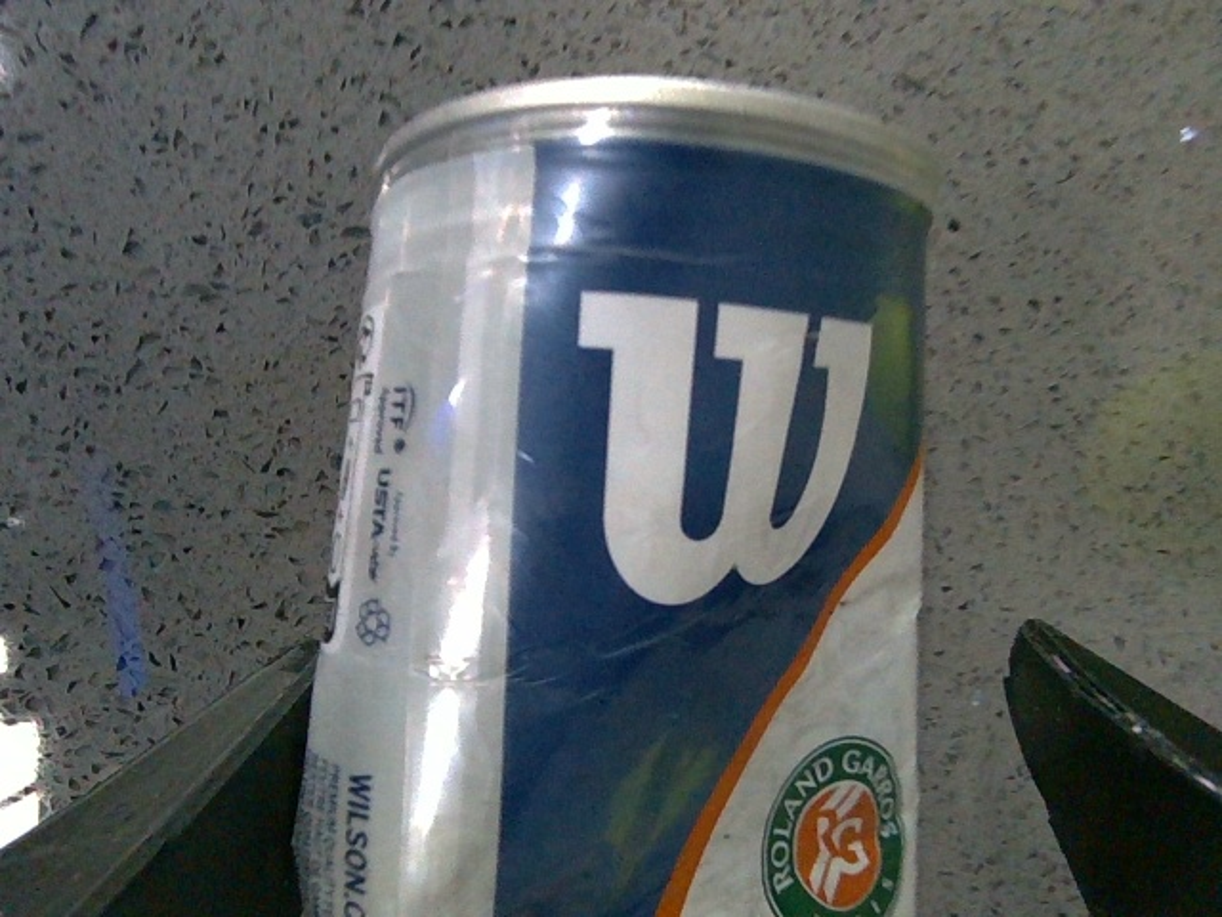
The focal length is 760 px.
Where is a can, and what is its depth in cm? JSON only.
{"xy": [617, 679], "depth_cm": 7.0}
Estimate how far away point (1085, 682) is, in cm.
8.3
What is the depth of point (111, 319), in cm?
11.9
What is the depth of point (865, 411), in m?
0.078
